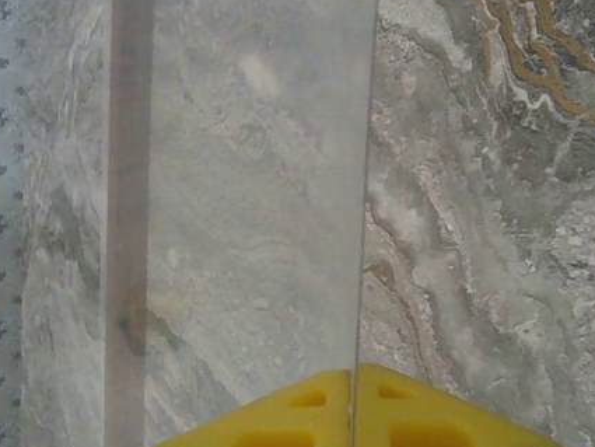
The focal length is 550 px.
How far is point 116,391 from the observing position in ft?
1.172

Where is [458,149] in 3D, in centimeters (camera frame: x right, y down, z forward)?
(4.3, -2.0, 14.1)

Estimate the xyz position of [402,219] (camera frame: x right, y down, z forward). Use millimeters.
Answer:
(31, -1, 158)

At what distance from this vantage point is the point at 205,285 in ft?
0.852

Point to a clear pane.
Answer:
(245, 132)

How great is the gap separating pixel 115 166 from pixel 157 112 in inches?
2.76

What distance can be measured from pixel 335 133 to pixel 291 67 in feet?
0.118

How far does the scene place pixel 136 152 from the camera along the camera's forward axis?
323 mm

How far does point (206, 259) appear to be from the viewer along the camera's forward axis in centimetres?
25.8

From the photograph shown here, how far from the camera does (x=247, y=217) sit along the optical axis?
0.228 meters

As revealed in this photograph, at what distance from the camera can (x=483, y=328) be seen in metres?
0.138

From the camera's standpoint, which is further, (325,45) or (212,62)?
(212,62)

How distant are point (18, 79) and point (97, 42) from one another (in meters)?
0.296

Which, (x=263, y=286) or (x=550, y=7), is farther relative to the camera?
(x=263, y=286)

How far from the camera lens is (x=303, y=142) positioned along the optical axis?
195 mm

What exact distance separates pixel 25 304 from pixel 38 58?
0.240 m

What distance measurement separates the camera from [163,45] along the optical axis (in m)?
0.291

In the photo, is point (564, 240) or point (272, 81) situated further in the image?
point (272, 81)
